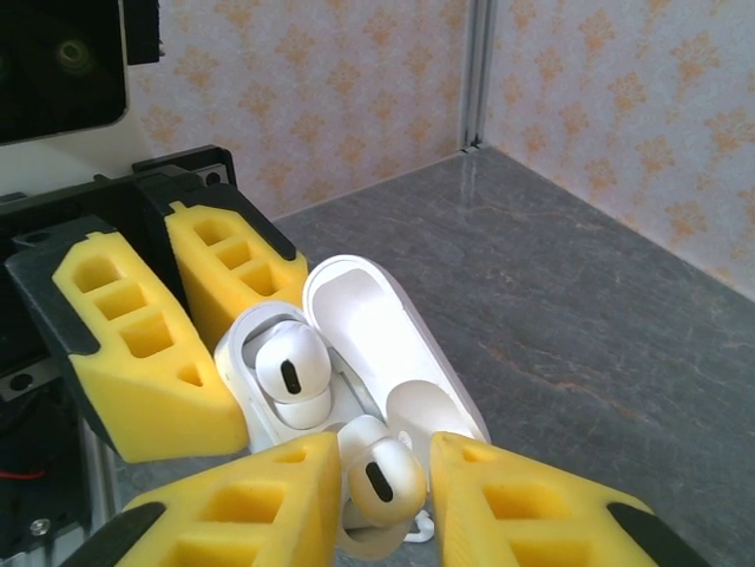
Judging by the image, how wide do you think the white earbud at (x=291, y=360) is?
1.5cm wide.
Estimate how far the white charging case at (x=394, y=375) lies from the white earbud at (x=291, y=360) in the physical scene.
The distance is about 2.3cm.
Could you tell me how long the white earbud at (x=291, y=360) is in the real world?
2.3cm end to end.
What's the depth to the white earbud at (x=291, y=360)?
The white earbud at (x=291, y=360) sits about 9.4cm away.
